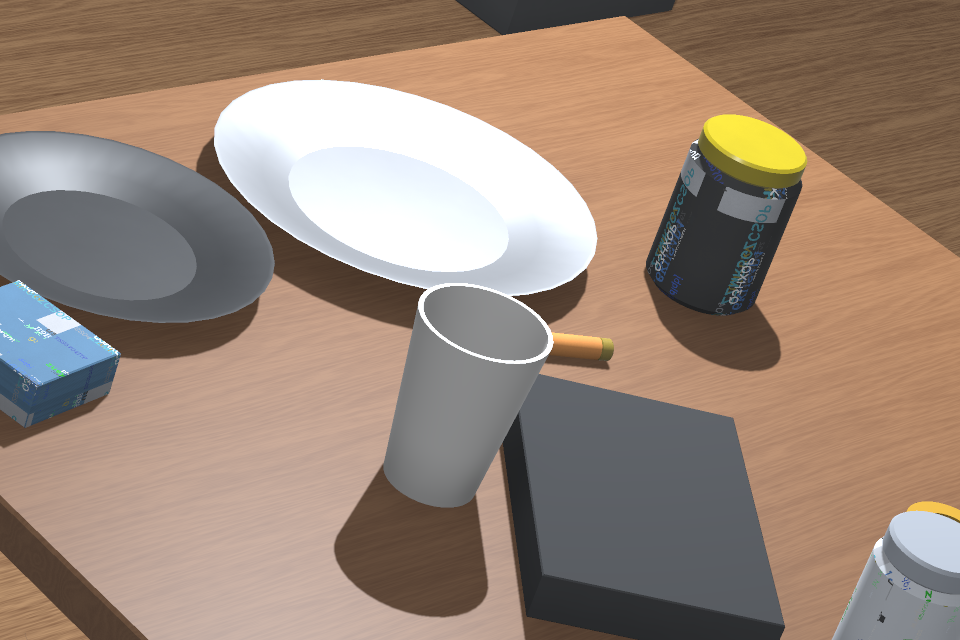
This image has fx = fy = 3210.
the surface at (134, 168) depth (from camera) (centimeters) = 206
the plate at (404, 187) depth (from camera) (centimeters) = 217
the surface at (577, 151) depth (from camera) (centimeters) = 230
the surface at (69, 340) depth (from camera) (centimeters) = 183
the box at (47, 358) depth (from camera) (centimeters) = 181
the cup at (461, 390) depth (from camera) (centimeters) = 181
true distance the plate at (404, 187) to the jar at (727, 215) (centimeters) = 22
